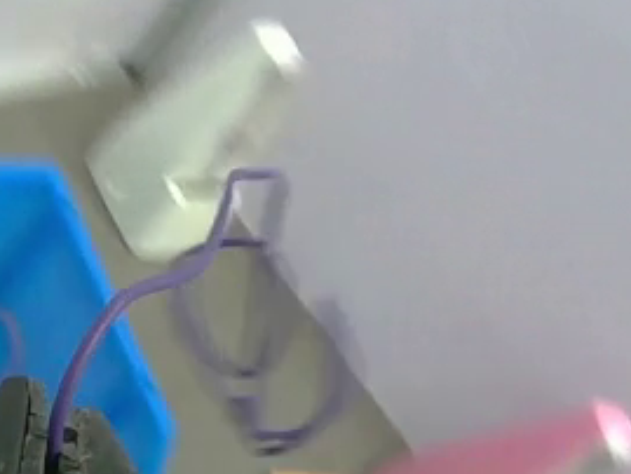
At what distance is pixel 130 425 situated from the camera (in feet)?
1.995

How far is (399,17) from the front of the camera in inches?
35.78

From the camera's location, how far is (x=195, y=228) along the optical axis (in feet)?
2.826

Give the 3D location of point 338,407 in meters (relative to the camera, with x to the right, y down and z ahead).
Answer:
(0.016, 0.147, 0.897)

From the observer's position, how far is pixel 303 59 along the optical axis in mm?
962

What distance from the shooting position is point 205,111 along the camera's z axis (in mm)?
804

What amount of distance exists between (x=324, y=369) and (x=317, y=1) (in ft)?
1.078

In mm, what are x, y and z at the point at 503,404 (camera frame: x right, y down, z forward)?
(156, 147, 934)

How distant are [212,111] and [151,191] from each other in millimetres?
85

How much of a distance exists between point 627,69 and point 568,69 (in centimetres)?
4.2

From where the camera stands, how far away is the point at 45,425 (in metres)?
0.119

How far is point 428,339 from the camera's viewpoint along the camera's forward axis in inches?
37.65

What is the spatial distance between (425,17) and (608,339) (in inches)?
11.80

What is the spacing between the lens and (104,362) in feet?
2.047

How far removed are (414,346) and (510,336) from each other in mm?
89

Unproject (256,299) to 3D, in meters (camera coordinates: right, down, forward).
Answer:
(-0.055, 0.055, 0.915)

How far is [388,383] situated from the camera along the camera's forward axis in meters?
0.946
